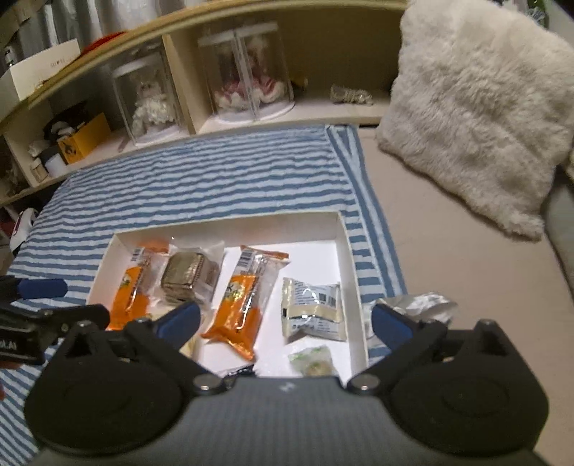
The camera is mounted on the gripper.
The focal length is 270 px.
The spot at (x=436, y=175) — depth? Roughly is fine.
39cm
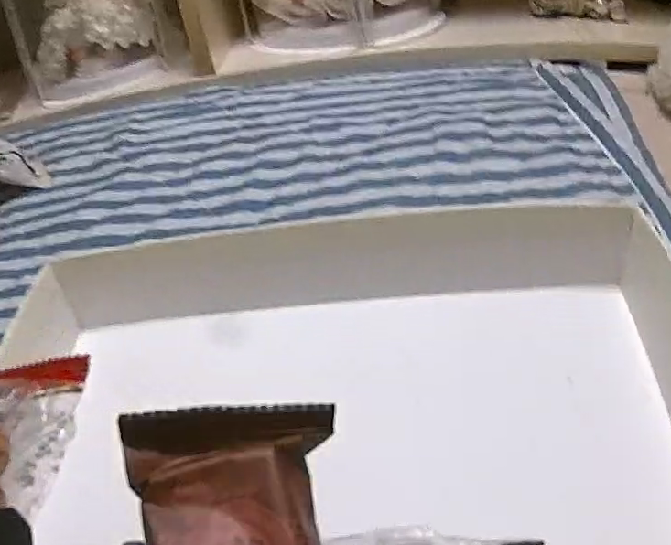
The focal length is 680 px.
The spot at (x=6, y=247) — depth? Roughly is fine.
45cm
